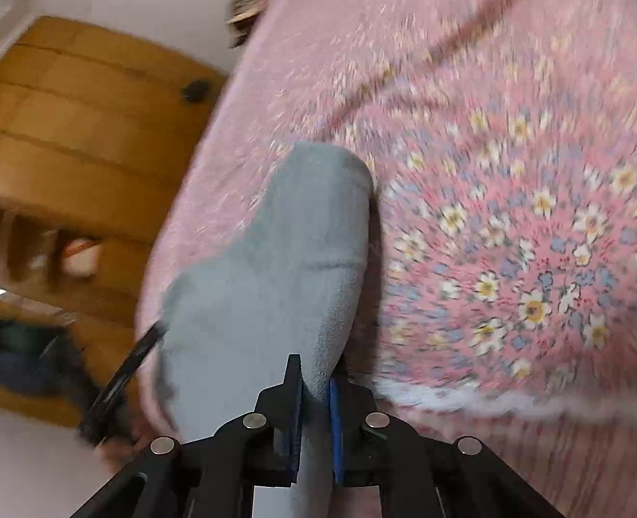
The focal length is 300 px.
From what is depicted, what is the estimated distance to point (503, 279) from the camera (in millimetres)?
102

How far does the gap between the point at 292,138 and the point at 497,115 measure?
0.195 m

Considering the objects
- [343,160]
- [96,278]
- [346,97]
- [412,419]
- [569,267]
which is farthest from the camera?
[96,278]

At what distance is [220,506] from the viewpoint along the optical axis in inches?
1.79

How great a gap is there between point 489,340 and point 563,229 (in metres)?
0.054

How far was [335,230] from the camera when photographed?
151 mm

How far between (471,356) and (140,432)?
0.388 meters

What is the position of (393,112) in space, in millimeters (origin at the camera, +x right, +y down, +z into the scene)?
(48, -96, 174)

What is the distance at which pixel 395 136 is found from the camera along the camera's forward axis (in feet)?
0.548

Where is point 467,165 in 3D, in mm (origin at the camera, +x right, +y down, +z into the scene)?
(71, -46, 127)

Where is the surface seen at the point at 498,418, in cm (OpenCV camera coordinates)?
(6.9, 5.8, 8.6)

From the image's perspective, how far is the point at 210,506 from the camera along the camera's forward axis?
0.147ft

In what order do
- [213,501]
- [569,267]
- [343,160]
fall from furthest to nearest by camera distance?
[343,160] → [569,267] → [213,501]

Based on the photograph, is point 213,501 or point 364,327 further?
point 364,327

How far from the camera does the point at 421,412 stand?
11.1cm

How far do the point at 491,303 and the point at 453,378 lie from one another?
34 mm

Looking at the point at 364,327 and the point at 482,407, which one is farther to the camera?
the point at 364,327

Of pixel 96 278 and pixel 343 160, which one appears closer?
pixel 343 160

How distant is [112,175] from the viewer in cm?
171.5

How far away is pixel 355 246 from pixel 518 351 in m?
0.089

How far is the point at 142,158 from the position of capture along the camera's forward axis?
1863 millimetres

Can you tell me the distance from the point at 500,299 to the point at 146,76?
111.77 inches

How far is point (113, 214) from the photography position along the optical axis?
1.711 meters
